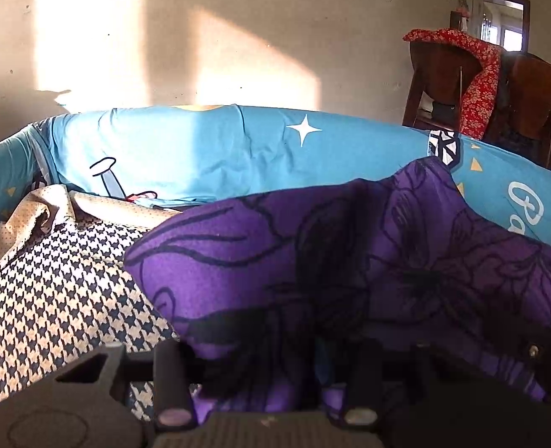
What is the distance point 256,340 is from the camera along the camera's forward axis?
0.322 feet

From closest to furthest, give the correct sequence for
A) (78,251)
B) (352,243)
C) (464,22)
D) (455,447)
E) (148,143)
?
(455,447) → (352,243) → (78,251) → (148,143) → (464,22)

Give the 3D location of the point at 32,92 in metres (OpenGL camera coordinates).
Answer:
(-0.578, 0.334, -0.536)

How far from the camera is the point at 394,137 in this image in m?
0.40

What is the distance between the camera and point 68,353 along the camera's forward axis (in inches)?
10.32

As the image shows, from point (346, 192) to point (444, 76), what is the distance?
1.39m

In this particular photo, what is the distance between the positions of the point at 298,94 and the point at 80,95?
2.456 ft

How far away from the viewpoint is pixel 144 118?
457 mm

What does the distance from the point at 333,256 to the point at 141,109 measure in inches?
18.03

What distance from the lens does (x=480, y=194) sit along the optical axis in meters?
0.39

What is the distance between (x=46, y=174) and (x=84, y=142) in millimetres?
109

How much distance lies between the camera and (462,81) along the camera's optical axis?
1065 millimetres

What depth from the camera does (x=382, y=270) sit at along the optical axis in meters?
0.17

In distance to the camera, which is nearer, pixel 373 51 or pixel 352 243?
pixel 352 243

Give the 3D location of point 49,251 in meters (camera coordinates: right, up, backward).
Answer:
(-0.348, -0.035, -0.391)

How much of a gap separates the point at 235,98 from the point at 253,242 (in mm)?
934

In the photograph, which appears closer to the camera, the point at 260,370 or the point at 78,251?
the point at 260,370

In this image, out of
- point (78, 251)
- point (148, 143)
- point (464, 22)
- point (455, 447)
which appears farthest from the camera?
point (464, 22)

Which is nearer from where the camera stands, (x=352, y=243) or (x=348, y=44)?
(x=352, y=243)

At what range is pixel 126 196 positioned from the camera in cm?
49.4

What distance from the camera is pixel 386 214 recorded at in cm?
18.3

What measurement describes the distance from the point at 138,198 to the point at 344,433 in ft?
1.62

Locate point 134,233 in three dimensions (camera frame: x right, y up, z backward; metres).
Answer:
(-0.214, -0.012, -0.441)
